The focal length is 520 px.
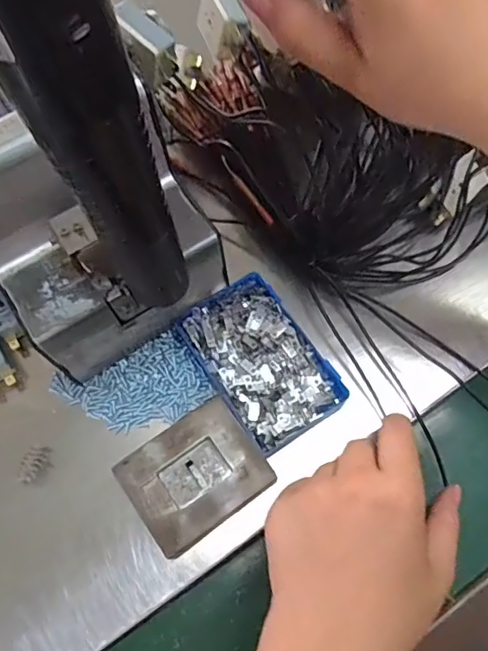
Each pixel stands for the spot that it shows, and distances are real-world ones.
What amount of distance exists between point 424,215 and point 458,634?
285 mm

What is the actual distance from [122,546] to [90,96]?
25.9cm

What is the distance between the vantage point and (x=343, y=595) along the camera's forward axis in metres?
0.233

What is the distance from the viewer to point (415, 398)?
1.404 feet

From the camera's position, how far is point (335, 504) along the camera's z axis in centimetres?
25.4

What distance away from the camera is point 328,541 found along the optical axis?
245mm

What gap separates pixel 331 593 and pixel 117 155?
20.8cm

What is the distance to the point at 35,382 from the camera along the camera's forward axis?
14.97 inches

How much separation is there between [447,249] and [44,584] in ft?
1.143

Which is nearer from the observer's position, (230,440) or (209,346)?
(230,440)

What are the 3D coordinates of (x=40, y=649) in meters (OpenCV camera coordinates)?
(-0.120, 0.191, 0.301)

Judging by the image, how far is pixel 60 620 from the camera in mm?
306

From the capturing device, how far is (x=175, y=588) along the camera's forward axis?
31.1 centimetres

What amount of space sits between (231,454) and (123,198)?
0.549 ft

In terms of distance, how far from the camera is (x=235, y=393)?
0.347 meters

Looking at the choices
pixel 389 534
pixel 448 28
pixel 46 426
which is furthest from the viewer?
pixel 46 426

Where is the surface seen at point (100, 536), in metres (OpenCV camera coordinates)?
(-0.090, 0.133, 0.324)

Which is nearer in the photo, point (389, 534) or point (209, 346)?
point (389, 534)

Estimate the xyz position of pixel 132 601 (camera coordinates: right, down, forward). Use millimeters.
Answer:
(-67, 167, 309)

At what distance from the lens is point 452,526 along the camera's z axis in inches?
11.13

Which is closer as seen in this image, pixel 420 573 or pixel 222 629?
pixel 420 573

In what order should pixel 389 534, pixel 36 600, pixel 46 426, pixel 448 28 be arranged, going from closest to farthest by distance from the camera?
pixel 448 28 < pixel 389 534 < pixel 36 600 < pixel 46 426

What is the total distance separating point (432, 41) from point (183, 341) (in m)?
0.228
